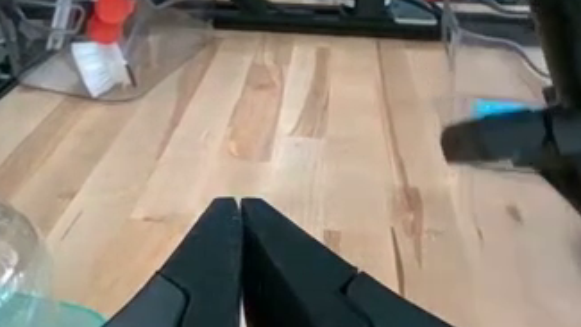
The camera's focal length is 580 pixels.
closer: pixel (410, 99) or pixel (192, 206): pixel (192, 206)
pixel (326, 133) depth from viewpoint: 51.5 cm
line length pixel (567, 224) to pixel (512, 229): 3.9 cm
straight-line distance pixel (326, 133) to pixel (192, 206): 15.9 cm
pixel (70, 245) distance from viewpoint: 35.6 cm
